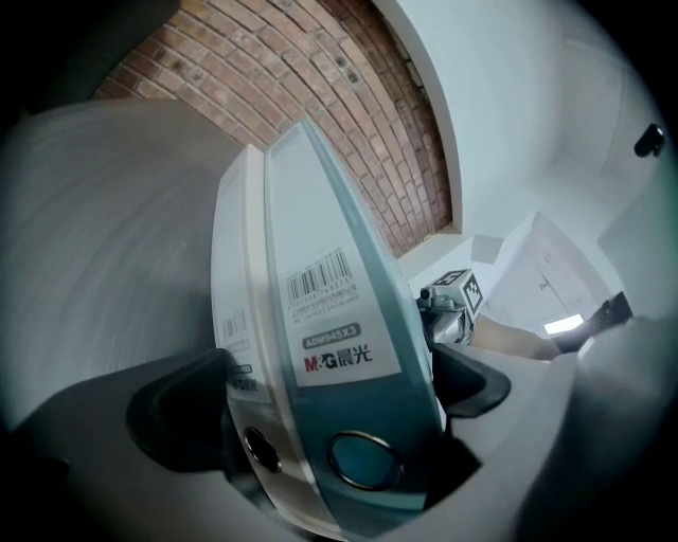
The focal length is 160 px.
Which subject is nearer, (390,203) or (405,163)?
(405,163)

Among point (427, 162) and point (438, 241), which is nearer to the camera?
point (427, 162)

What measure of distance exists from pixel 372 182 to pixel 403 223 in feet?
1.180

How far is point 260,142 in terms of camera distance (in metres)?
0.423

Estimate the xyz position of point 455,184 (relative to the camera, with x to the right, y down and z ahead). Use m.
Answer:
(0.626, -0.451, 0.649)

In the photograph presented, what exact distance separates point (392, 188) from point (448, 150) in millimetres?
319

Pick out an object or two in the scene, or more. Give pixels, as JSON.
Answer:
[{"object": "labelled spines", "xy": [334, 349]}]

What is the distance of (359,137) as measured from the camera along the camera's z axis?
0.493 m

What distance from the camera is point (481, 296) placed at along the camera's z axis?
8.57 inches

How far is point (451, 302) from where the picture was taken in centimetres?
21.4

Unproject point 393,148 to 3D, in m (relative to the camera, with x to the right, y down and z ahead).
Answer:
(0.251, -0.519, 0.552)

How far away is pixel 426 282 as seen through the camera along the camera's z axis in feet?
3.711

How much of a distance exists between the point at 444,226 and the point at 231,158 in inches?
49.92

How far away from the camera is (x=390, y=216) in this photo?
827 millimetres

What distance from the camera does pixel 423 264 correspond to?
1023 millimetres

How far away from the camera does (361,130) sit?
47.6cm

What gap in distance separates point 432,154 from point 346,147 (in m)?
0.439

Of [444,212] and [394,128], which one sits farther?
[444,212]
